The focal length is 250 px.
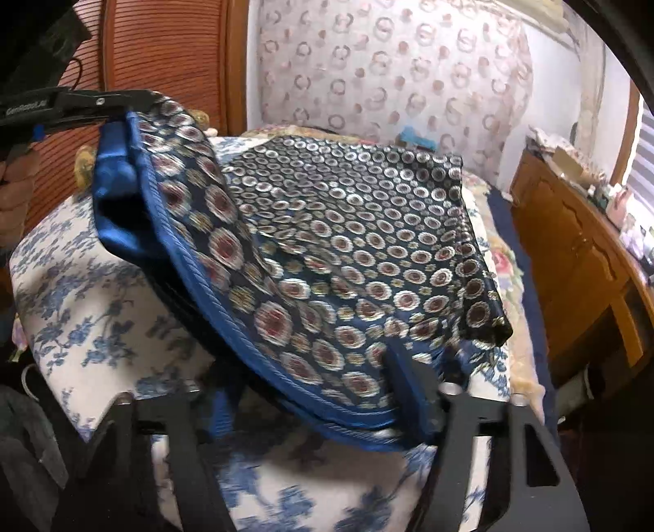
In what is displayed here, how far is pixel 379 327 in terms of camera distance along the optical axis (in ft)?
0.454

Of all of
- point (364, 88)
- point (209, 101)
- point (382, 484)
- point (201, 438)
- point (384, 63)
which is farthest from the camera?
point (364, 88)

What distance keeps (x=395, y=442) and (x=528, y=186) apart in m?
2.050

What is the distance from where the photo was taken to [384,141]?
5.956ft

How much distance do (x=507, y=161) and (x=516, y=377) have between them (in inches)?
75.33

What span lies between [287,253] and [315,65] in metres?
2.140

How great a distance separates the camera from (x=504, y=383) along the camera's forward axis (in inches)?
4.90

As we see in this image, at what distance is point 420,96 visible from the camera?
1.470m

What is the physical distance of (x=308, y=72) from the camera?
5.210 ft

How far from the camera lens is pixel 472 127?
56.42 inches

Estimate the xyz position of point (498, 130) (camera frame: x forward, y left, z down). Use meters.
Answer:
(1.343, -1.373, -1.082)

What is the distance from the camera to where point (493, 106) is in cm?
124.0

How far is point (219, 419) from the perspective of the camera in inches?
2.49

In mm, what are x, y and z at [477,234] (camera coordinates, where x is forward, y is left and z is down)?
(241, -176, -42)

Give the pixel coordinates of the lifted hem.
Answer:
[229,310]

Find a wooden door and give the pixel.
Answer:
(163, 53)

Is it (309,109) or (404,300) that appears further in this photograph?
(309,109)

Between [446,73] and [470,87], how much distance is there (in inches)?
8.01
